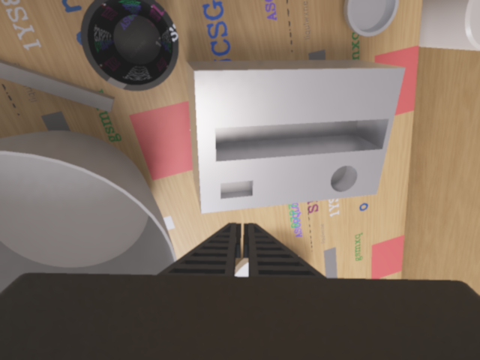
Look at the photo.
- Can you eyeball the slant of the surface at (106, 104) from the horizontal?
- 0 deg.
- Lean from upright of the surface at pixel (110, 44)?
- 13 deg.
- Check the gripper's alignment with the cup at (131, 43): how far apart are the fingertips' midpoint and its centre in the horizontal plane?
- 0.080m.
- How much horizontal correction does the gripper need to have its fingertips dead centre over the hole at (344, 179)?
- 0.152m.
